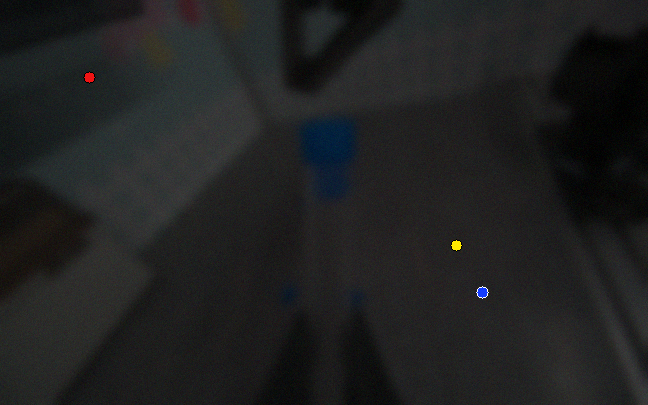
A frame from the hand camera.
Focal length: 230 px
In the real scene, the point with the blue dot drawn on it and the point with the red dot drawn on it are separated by 29.0 inches, point to point.
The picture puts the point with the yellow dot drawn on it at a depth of 11.2 inches.
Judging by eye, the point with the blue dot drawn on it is 9.4 inches from the camera.
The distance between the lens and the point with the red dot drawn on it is 17.5 inches.
